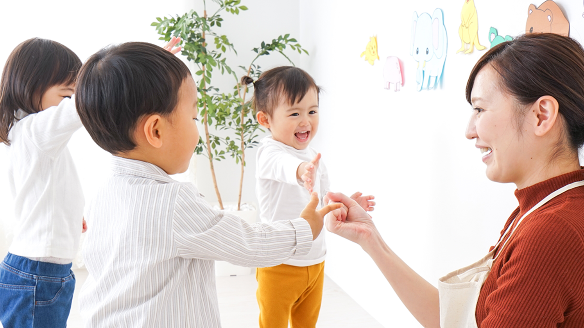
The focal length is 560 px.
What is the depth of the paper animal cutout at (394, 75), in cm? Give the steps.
Endpoints: (391, 56), (395, 91)
Actual size ≈ 14.4 cm
Size in the image = √((395 - 391)² + (91 - 56)²) = 35 px
Depth = focal length · actual size / size in the image = 560 · 14.4 / 35 = 230.4 cm
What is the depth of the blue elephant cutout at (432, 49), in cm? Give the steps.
Endpoints: (435, 9), (434, 87)
Actual size ≈ 27.8 cm
Size in the image = √((435 - 434)² + (87 - 9)²) = 78 px
Depth = focal length · actual size / size in the image = 560 · 27.8 / 78 = 199.6 cm
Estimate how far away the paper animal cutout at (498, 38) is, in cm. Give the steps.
Endpoints: (488, 37), (512, 37)
Actual size ≈ 6.8 cm
Size in the image = 512 - 488 = 24 px
Depth = focal length · actual size / size in the image = 560 · 6.8 / 24 = 158.7 cm
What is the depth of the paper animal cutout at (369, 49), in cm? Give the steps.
Endpoints: (376, 36), (364, 59)
Actual size ≈ 11.4 cm
Size in the image = √((376 - 364)² + (59 - 36)²) = 26 px
Depth = focal length · actual size / size in the image = 560 · 11.4 / 26 = 245.5 cm
